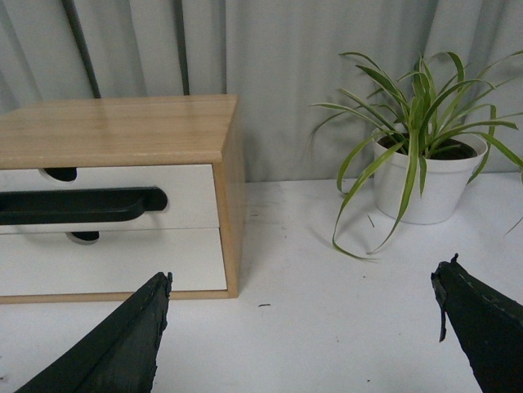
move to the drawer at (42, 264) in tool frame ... 28.4 cm left, 20.2 cm down and 23.4 cm forward
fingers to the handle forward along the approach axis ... 21.0 cm
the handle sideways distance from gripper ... 17.1 cm left
